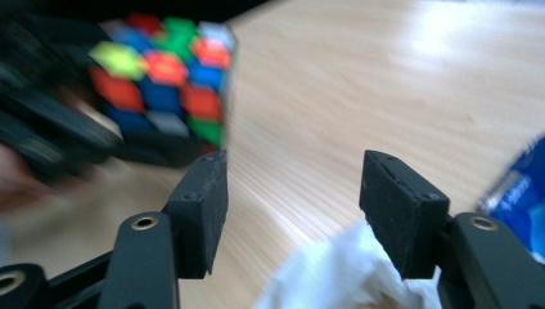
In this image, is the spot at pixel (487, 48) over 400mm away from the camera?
No.

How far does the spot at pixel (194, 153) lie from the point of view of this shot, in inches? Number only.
5.6

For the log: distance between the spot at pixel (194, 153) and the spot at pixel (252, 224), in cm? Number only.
8.3

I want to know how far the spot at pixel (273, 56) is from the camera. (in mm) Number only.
385

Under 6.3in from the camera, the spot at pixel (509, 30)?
No.

